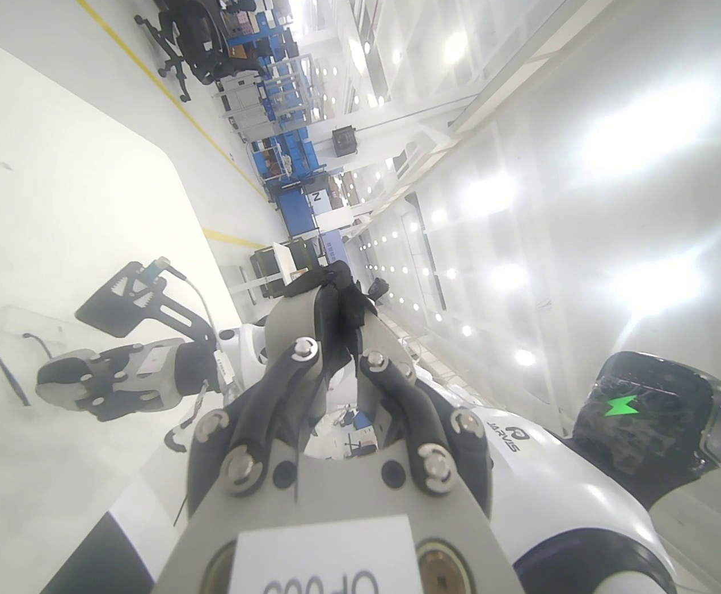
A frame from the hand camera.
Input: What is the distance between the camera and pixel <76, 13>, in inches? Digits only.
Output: 56.7
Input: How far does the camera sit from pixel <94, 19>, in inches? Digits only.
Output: 62.8
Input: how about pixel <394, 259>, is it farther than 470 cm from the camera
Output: yep
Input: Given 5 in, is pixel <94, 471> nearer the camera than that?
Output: nope
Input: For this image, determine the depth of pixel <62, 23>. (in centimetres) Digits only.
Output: 130.7
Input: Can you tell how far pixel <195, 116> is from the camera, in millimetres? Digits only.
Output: 2871
